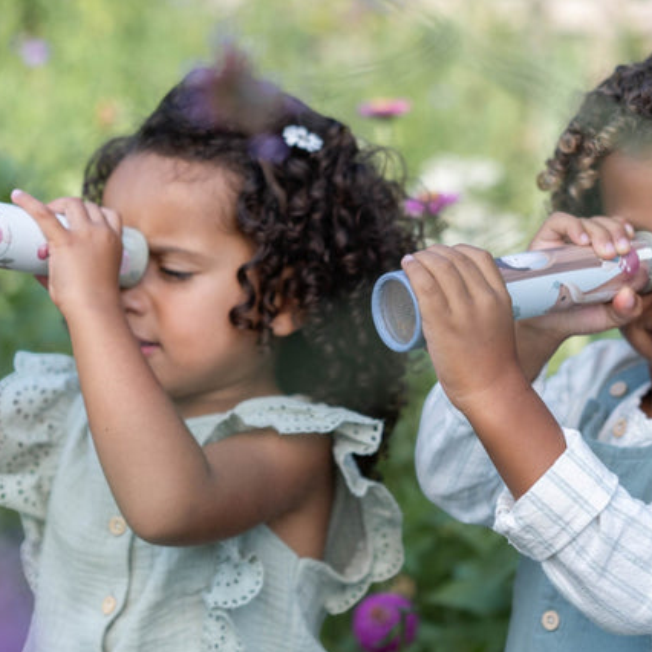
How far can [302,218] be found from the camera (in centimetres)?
144

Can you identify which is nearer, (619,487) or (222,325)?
(619,487)

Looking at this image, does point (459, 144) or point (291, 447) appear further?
point (459, 144)

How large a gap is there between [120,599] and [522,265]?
0.49 metres

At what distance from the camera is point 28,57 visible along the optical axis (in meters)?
3.31

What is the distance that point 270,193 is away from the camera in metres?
1.42

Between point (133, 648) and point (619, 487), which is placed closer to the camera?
point (619, 487)

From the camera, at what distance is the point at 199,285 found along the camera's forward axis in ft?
4.56

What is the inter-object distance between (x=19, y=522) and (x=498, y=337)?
0.97 m

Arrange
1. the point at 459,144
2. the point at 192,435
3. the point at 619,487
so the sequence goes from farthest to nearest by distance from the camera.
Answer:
the point at 459,144
the point at 192,435
the point at 619,487

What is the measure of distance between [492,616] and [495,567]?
10cm

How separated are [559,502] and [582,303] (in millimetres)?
214

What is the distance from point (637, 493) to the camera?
1.30m

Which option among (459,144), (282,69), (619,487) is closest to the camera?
(619,487)

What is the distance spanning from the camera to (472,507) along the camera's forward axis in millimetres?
1399

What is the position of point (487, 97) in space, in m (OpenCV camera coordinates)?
(0.46, -0.65, 4.27)

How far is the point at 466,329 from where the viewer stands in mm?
1092

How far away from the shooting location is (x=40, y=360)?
61.4 inches

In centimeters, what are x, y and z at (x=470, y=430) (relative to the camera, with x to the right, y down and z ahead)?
(13, 9, 135)

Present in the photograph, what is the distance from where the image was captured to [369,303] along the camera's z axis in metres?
1.56

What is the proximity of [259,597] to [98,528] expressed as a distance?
0.16 m

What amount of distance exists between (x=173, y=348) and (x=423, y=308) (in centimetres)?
36

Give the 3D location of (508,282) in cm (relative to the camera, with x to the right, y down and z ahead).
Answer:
(14, -3, 115)
